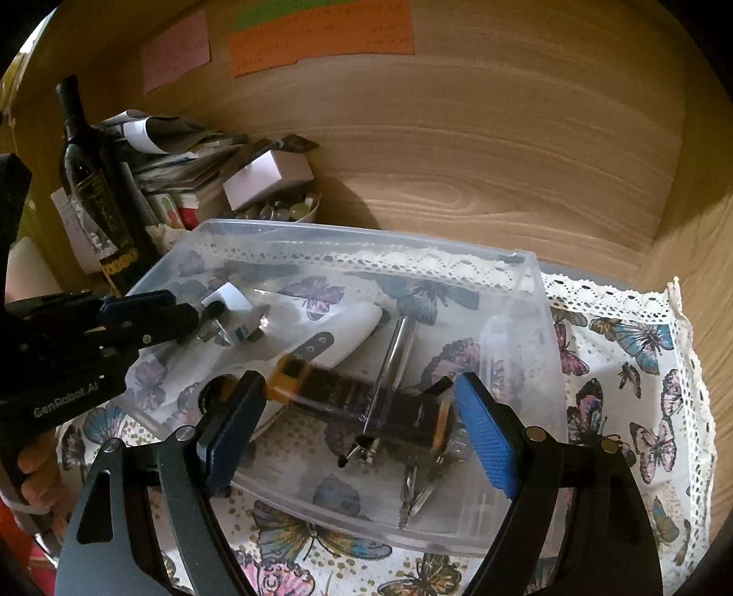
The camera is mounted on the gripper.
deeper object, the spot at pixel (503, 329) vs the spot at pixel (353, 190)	the spot at pixel (353, 190)
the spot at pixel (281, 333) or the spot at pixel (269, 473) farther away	the spot at pixel (281, 333)
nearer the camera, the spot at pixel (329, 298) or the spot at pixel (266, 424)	the spot at pixel (266, 424)
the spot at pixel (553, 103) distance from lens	0.167 m
